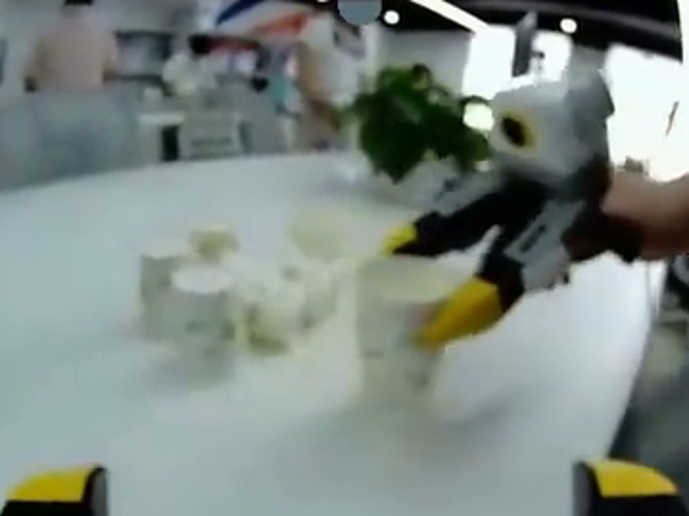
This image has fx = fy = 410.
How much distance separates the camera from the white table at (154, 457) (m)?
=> 0.229 meters
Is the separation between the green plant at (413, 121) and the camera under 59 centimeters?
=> no
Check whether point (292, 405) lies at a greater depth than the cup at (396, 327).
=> yes
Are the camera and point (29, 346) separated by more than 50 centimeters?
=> no
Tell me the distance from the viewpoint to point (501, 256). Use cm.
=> 22.7 centimeters
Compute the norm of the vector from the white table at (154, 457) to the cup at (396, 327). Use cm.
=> 18.2 centimeters
